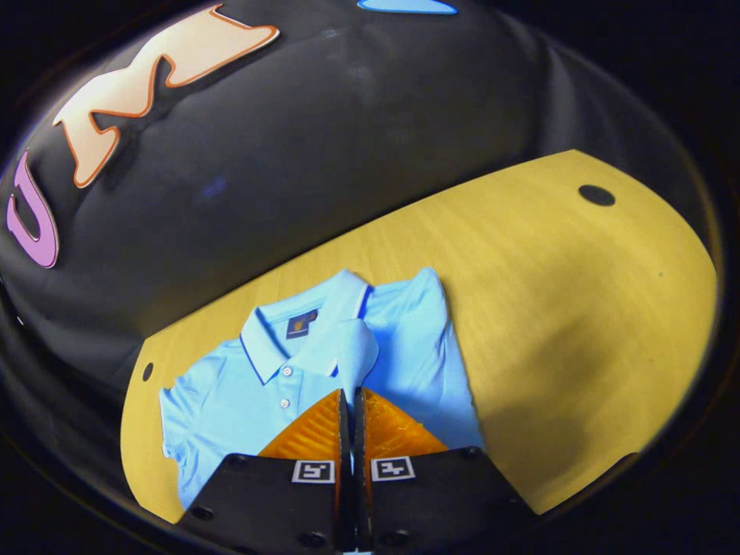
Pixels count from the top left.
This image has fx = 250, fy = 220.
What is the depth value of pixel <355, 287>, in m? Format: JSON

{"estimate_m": 0.248}

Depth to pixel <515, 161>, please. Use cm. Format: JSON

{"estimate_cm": 31.3}

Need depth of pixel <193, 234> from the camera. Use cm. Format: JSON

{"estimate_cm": 26.5}

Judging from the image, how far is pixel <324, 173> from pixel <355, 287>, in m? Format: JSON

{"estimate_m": 0.158}

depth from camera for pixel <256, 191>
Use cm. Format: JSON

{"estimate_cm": 25.5}

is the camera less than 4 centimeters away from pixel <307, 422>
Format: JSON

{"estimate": false}

